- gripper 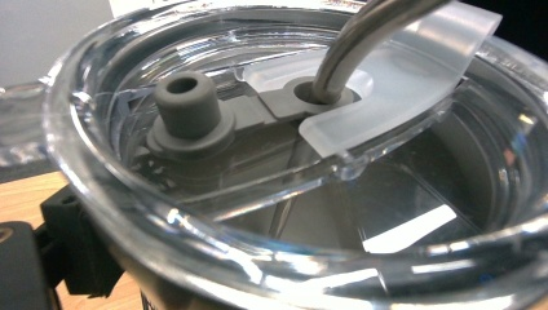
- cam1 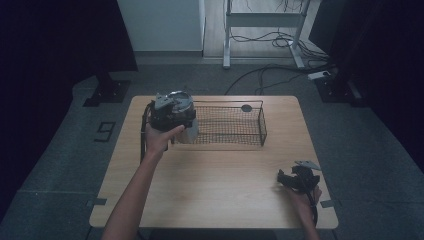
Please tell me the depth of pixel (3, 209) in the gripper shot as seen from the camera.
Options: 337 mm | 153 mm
337 mm

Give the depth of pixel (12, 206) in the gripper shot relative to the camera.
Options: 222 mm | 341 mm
341 mm

